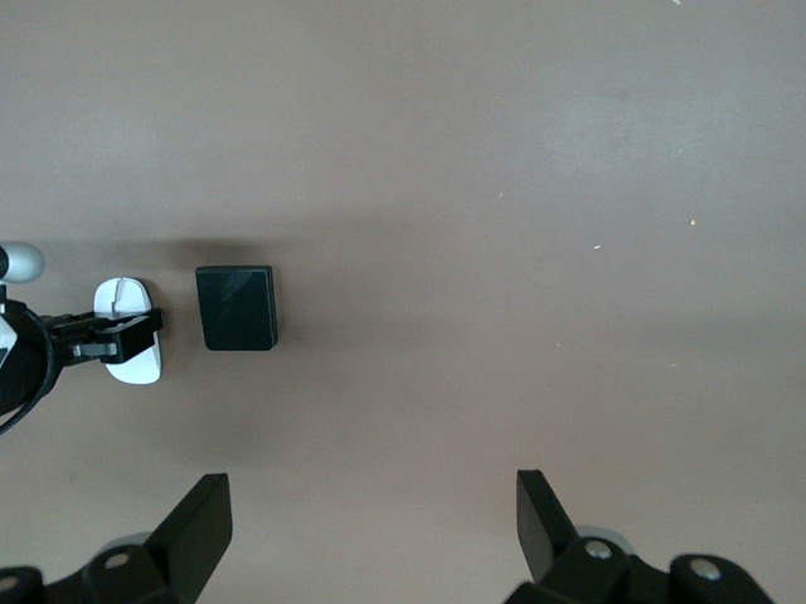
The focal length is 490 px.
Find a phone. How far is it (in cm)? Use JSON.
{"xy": [236, 295], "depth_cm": 46.6}
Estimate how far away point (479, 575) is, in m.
0.536
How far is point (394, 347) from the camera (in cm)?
48.0
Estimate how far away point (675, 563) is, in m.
0.098
